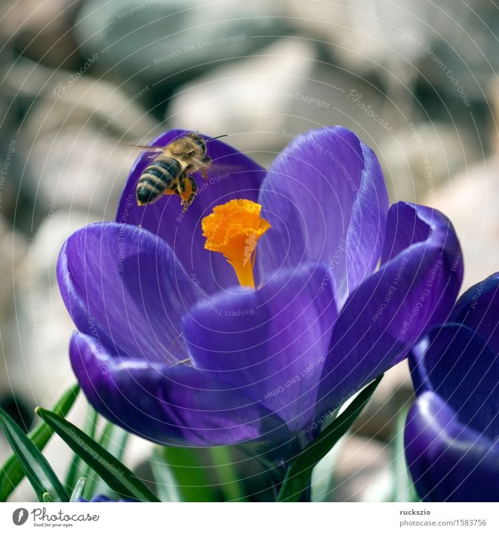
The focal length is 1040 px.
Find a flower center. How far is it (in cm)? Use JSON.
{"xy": [235, 235], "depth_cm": 14.6}
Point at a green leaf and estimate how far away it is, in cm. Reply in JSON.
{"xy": [322, 446], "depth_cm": 13.1}
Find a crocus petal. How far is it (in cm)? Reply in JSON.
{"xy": [169, 400], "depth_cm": 12.6}
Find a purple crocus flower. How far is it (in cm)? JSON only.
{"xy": [271, 331], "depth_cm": 12.9}
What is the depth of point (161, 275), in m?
0.146
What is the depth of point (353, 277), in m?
0.140
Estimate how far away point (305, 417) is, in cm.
13.3
